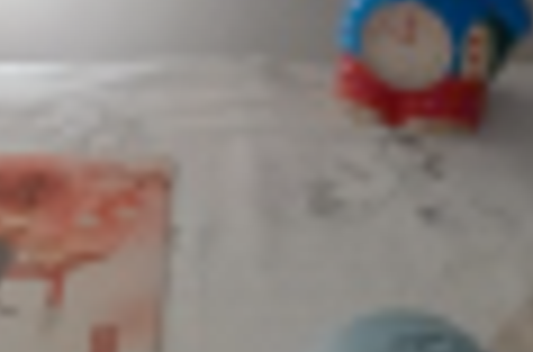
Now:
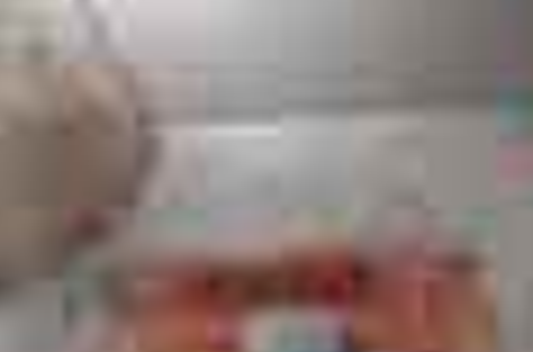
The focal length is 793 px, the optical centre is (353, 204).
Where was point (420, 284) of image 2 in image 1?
[100, 194]
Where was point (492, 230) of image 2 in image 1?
[200, 153]
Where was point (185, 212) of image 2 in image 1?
out of view
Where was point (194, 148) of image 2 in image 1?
out of view
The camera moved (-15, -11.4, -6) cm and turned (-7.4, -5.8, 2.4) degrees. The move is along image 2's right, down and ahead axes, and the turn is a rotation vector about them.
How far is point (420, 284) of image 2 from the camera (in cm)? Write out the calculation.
In image 1: (100, 194)
Lens distortion: too large to triangulate
Depth by eye ≈ 53.0 cm
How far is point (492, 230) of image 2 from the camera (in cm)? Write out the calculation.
In image 1: (200, 153)
Lens distortion: small
Corrected for the turn = (200, 153) rotated by (7.4, 5.8, -2.4) degrees = (276, 55)
Parallax in x = 276 - 492 = -216 px
Pixels from centre = 276 - 353 = -77 px
Depth = (focal length · move right - pixels from centre · move ahead) / parallax = (793 · (-15) - (-77) · (-6)) / (-216) = (-11895 - 462) / (-216) = -12357 / (-216) = 57.2 cm
